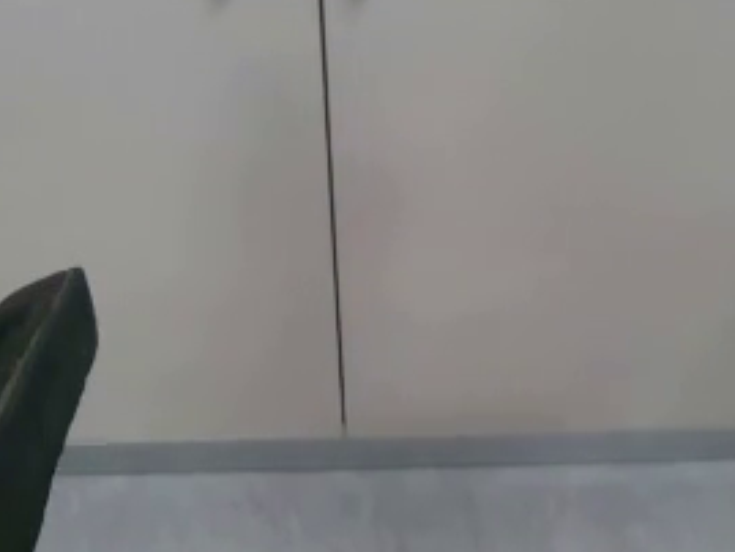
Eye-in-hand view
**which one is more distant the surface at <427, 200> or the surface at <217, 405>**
The surface at <217, 405>, I'd say.

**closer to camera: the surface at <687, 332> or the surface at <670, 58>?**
I'd say the surface at <670, 58>.

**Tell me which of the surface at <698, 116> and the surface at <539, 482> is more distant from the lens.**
The surface at <539, 482> lies farther out.

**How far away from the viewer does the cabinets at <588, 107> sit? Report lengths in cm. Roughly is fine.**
Somewhere near 62 centimetres.

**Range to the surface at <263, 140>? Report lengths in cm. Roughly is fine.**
I'd estimate 63 centimetres.

